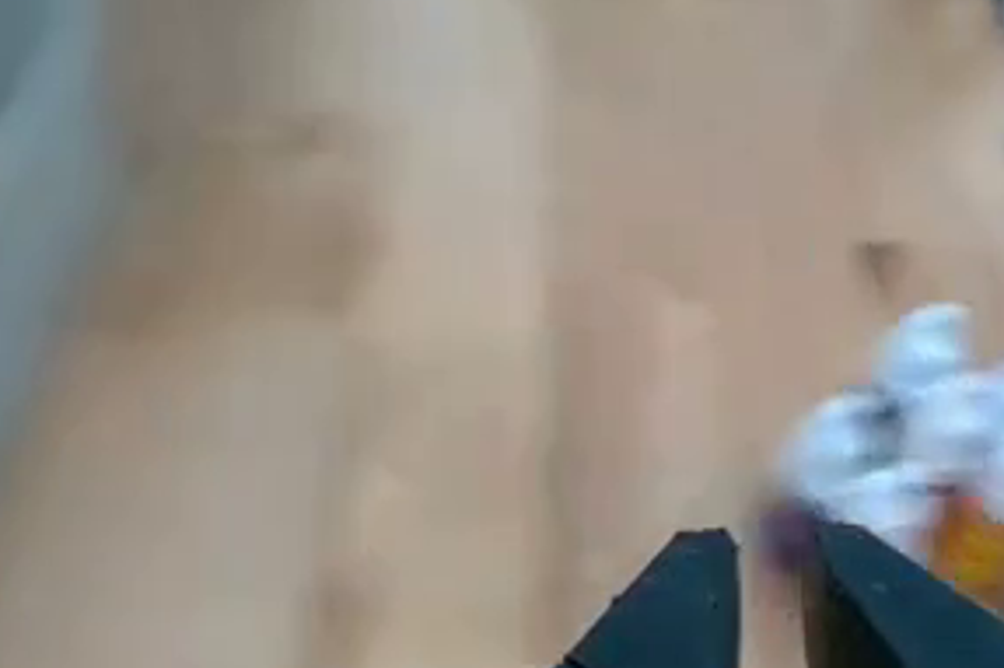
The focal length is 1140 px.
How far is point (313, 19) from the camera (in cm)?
37.9
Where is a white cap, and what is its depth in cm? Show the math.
Pixel: (953, 407)
Opposite edges: (949, 375), (949, 484)
Span in pixels = 484 - 375 = 109 px
Real span ≈ 2.4 cm
Distance = focal length × real span / span in pixels = 1140 × 2.4 / 109 = 25.1 cm
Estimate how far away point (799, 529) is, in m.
0.24
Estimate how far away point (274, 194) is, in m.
0.32
